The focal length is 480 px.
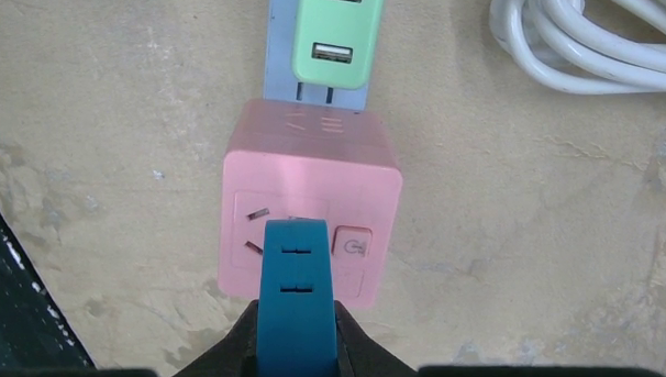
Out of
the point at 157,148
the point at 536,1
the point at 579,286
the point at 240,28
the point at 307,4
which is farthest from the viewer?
the point at 579,286

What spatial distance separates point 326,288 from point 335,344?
0.75 inches

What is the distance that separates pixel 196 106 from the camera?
9.11 inches

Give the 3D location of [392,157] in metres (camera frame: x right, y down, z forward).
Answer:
(0.020, -0.010, 0.164)

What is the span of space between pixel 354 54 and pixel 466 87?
0.329 feet

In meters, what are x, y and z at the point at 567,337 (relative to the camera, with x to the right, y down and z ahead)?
(0.150, 0.096, 0.309)

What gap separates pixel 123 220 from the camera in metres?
0.260

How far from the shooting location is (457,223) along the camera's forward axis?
0.267 metres

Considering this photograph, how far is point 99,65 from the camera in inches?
8.69

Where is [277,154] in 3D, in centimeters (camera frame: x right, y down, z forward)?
(-1.8, -1.1, 15.2)

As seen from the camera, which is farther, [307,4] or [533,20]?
[533,20]

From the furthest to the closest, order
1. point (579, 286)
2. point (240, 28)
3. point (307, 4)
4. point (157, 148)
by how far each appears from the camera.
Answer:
1. point (579, 286)
2. point (157, 148)
3. point (240, 28)
4. point (307, 4)

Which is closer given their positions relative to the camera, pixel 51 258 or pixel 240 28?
pixel 240 28

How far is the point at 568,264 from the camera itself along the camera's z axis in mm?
282

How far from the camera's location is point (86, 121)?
0.233 m

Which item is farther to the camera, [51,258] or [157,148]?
[51,258]

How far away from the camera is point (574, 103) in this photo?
0.238 metres

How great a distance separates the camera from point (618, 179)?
25.8 cm

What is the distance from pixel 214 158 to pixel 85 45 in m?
0.079

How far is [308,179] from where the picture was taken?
15.5 centimetres

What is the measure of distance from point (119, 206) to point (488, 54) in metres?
0.204

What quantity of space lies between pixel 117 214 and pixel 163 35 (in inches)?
4.07

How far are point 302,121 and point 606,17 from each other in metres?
0.146
